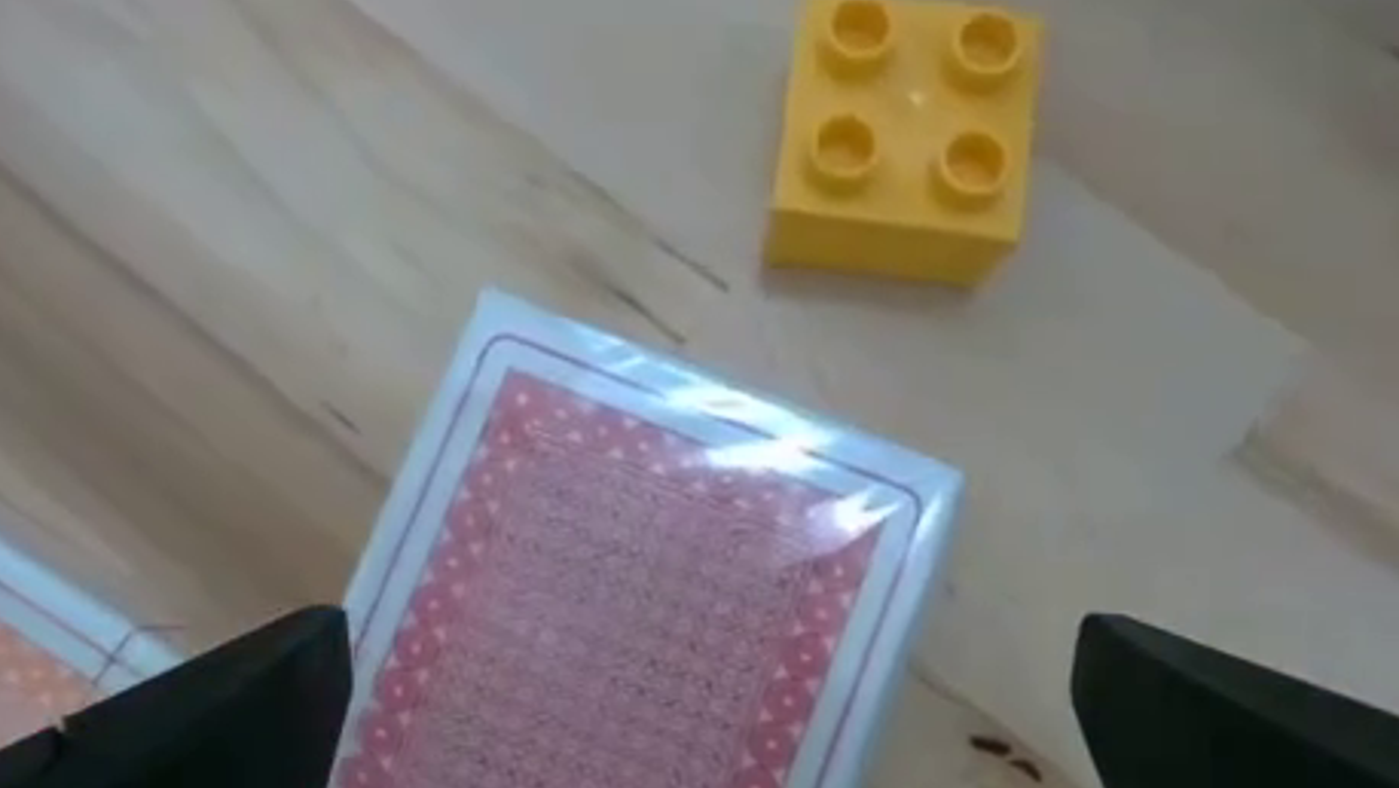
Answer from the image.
Laying a cloth over one half of the frame, left or right, which half leaves the yellow brick at column 911, row 90 covered?
Answer: right
For a viewer looking at a mirror reflection of this photo, which item sits on the left-hand side, the pink-backed card at column 639, row 584 or the yellow brick at column 911, row 90?
Answer: the yellow brick
